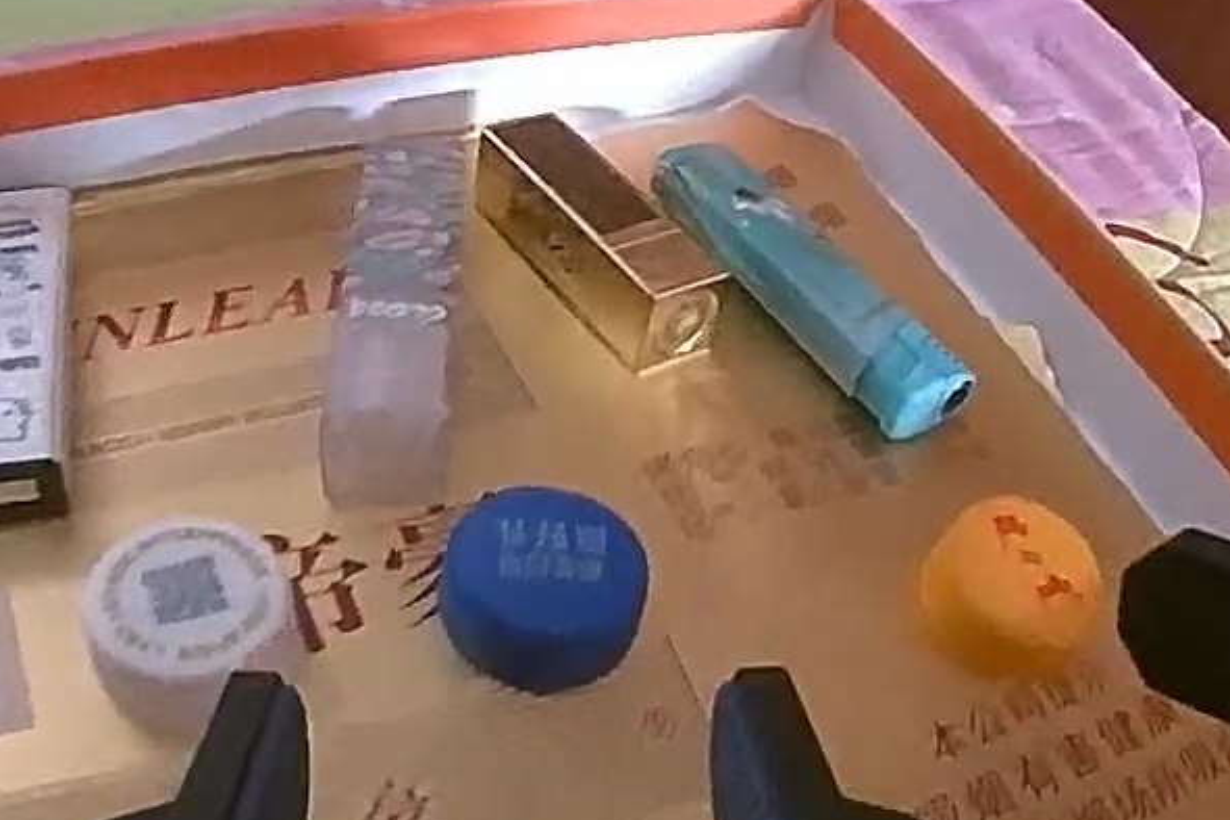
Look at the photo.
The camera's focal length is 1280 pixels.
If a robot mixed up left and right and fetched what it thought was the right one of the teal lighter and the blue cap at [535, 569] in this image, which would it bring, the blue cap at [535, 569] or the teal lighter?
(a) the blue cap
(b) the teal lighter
a
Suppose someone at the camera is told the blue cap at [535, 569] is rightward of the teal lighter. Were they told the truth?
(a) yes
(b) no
b
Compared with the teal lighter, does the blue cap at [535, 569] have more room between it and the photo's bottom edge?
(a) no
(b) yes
a
